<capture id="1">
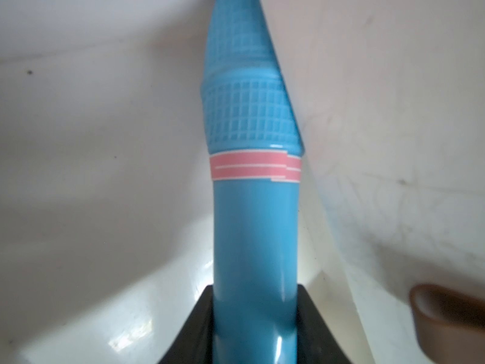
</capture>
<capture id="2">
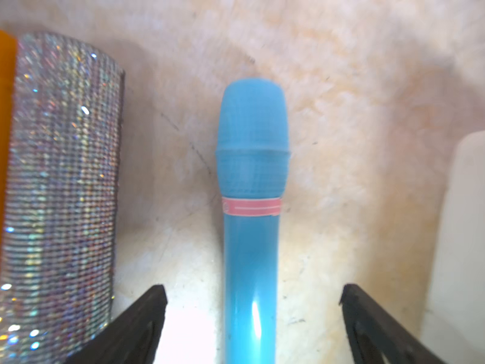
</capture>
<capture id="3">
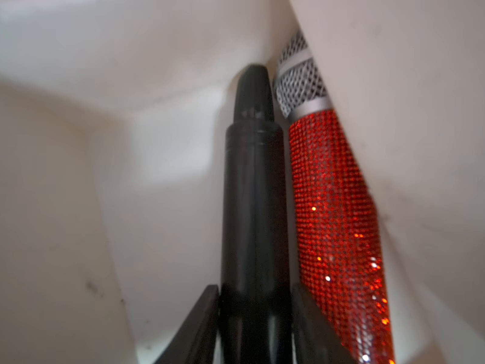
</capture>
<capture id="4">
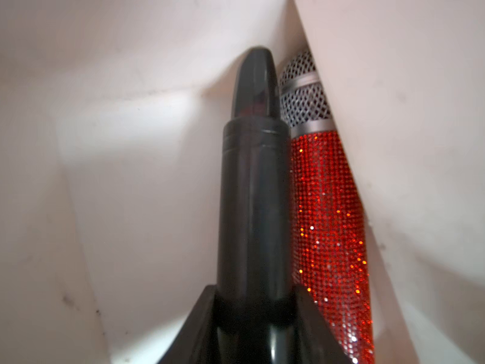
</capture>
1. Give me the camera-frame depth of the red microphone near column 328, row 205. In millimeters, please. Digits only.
91
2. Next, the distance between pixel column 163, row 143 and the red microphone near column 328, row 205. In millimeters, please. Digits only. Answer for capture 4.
91
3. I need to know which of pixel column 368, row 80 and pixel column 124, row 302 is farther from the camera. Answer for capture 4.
pixel column 124, row 302
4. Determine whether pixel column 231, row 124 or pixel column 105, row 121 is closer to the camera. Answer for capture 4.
pixel column 231, row 124
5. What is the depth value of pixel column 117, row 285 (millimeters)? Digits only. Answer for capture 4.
109
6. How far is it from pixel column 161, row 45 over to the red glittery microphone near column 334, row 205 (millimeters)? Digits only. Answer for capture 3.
98
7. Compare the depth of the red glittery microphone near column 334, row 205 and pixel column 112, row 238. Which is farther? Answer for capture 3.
pixel column 112, row 238
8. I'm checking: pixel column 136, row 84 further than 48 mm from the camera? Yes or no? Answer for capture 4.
Yes
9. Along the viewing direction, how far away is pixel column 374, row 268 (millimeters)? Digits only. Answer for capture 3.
82
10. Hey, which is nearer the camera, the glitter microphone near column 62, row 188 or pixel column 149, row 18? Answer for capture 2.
glitter microphone near column 62, row 188
